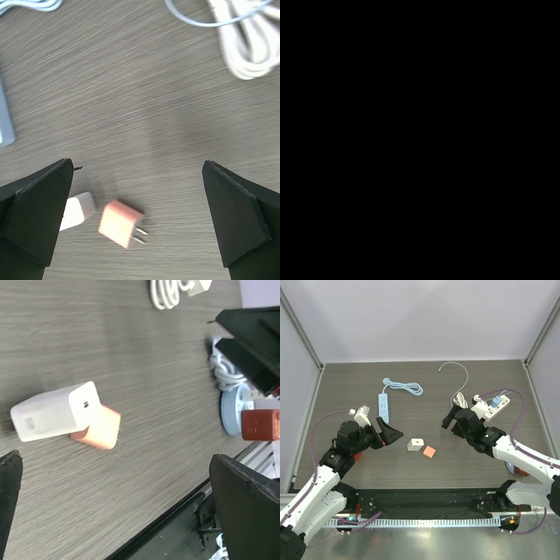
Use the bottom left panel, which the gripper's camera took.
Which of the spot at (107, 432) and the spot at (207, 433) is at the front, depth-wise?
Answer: The spot at (107, 432) is closer to the camera.
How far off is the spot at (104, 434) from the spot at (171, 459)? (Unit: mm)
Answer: roughly 169 mm
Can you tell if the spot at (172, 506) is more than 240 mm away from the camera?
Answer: yes
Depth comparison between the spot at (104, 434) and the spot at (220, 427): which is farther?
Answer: That's the spot at (220, 427).
